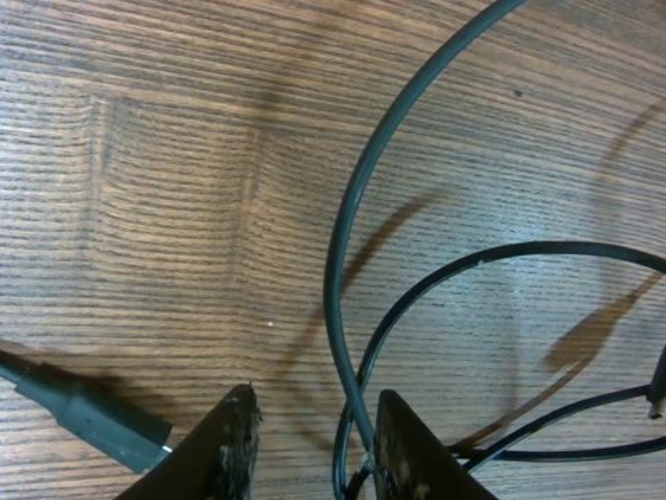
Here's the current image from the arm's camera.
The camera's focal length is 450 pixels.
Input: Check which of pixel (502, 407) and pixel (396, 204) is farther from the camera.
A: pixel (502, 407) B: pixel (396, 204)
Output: A: pixel (502, 407)
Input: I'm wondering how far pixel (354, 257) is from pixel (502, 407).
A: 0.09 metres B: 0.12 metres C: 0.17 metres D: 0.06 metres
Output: A: 0.09 metres
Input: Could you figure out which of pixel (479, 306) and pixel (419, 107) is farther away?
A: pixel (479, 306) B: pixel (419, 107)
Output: A: pixel (479, 306)
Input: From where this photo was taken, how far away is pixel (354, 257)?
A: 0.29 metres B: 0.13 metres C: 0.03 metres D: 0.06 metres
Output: B: 0.13 metres
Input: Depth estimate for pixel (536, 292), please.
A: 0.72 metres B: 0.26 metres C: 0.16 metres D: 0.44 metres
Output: C: 0.16 metres
